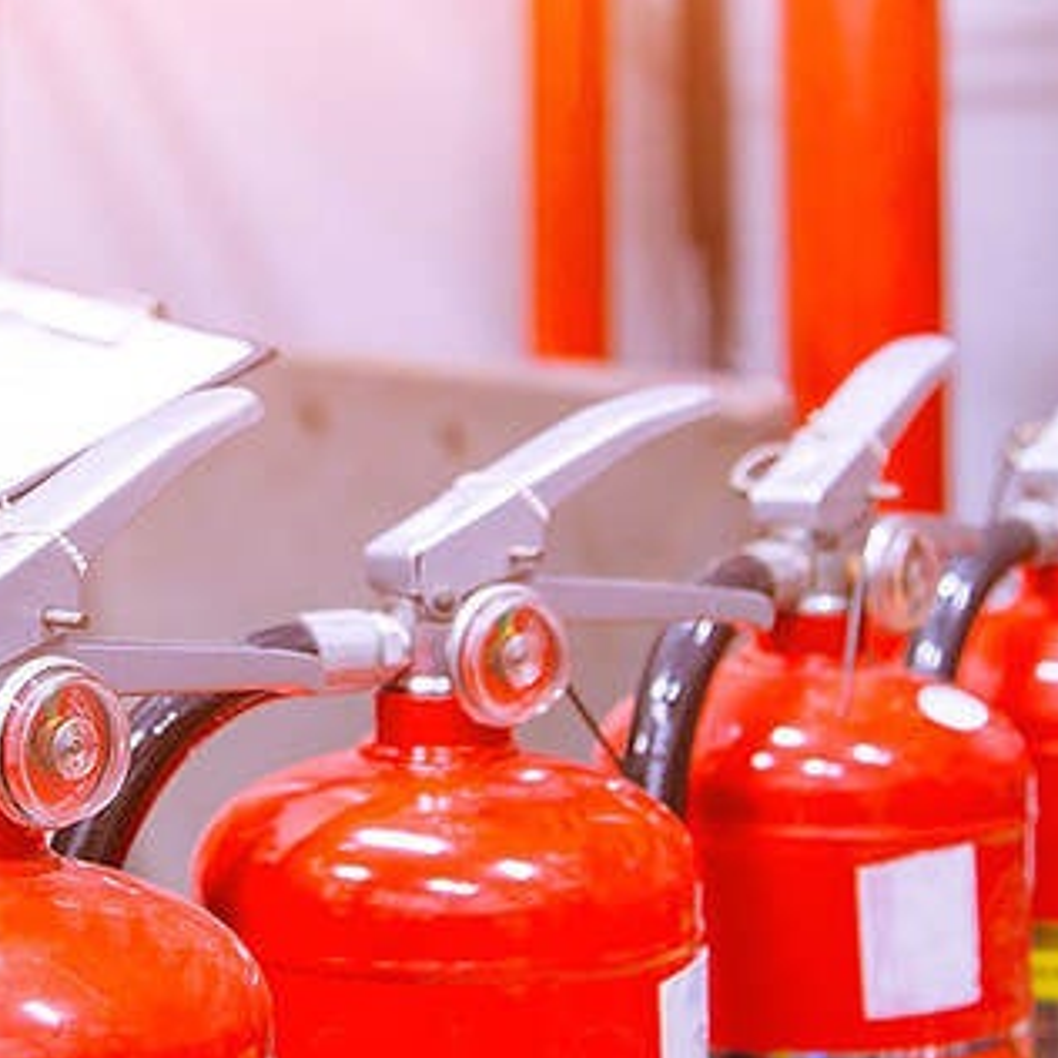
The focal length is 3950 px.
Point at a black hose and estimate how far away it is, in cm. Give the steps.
Position in the image: (684, 688)
Endpoints: (644, 788), (741, 554)
Apparent size = √((741 − 644)² + (788 − 554)²) = 253 px
Real size ≈ 7.7 cm
Depth = focal length × real size / apparent size = 3950 × 7.7 / 253 = 120.2 cm
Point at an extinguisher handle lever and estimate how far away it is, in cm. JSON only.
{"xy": [45, 547], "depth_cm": 102.3}
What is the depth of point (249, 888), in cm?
111.8
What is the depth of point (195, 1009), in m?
0.988
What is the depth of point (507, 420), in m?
1.731
